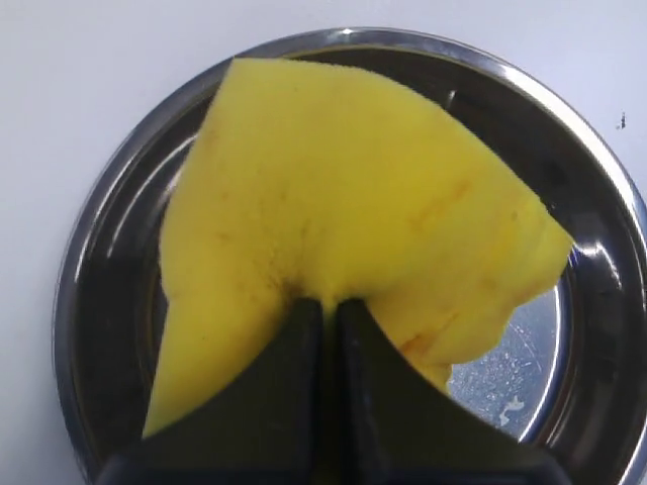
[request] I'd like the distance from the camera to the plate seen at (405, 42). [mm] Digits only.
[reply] 198
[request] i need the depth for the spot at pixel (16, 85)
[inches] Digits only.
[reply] 9
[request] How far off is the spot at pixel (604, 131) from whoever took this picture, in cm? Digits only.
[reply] 23
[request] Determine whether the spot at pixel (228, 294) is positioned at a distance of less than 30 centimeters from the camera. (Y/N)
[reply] Y
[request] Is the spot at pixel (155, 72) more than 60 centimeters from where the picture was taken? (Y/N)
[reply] N
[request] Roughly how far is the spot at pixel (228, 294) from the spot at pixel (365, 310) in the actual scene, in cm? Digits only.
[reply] 4
